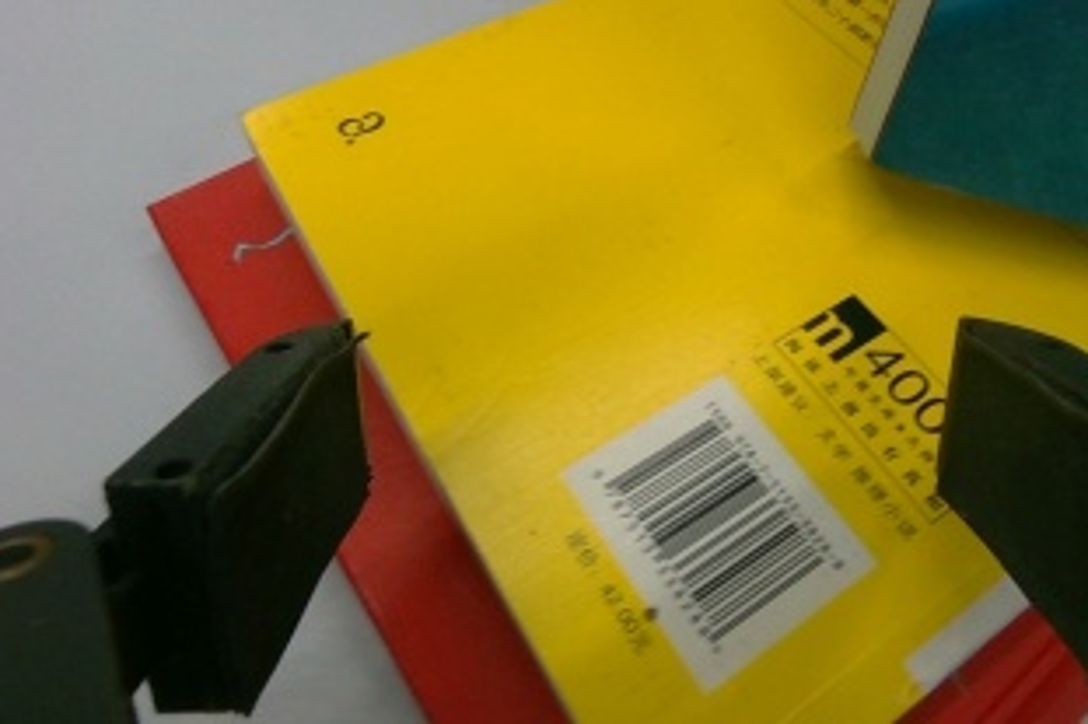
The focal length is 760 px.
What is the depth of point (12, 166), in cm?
18.0
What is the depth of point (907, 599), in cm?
10.2
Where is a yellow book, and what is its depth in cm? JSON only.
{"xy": [659, 295], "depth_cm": 12.7}
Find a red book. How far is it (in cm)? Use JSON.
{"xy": [407, 557], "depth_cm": 12.0}
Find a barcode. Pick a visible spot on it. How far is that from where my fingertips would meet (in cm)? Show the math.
Where the fingertips would meet: at (663, 348), depth ≈ 11.2 cm
Barcode: at (736, 547), depth ≈ 10.5 cm
Ahead = object depth - fingertip depth = 10.5 - 11.2 = -0.7 cm
Right of the fingertips ≈ 1.0 cm
Down from the fingertips ≈ 2.7 cm
Distance = √(ahead² + right² + down²) = √((-0.7)² + 1.0² + 2.7²) = 3.0 cm
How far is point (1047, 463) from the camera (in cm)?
7.2
